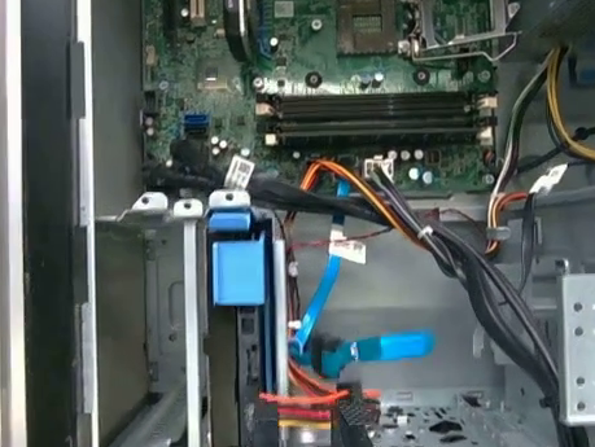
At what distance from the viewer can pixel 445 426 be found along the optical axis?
1.059 ft

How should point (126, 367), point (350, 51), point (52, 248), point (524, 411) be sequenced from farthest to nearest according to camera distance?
point (350, 51) → point (524, 411) → point (126, 367) → point (52, 248)

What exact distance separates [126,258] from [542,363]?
24.2cm

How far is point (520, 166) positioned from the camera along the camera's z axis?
1.203 ft

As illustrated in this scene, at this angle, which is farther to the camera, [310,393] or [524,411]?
[524,411]

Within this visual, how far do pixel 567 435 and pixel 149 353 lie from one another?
10.30 inches

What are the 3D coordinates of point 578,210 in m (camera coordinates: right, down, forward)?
(0.140, -0.006, 0.261)

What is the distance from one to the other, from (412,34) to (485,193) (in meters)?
0.121

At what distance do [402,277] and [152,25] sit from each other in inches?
9.98

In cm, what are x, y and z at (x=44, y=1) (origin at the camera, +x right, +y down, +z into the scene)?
(-10.2, -8.9, 20.2)

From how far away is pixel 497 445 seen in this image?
28.4 centimetres

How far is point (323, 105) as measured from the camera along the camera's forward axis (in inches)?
13.79

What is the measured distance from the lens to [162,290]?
0.368 m

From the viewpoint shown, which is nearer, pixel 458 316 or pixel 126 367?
pixel 126 367

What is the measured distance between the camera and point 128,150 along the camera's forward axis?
1.065 ft

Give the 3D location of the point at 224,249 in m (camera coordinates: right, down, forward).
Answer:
(-0.031, 0.011, 0.216)

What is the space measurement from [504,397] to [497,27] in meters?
0.248

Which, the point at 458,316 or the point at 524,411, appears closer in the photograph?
the point at 524,411

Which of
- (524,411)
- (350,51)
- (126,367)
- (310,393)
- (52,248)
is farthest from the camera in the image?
(350,51)

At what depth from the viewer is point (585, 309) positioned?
0.693ft

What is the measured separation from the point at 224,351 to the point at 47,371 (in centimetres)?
7.1

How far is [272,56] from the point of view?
36.1cm

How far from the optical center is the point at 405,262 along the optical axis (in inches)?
14.76
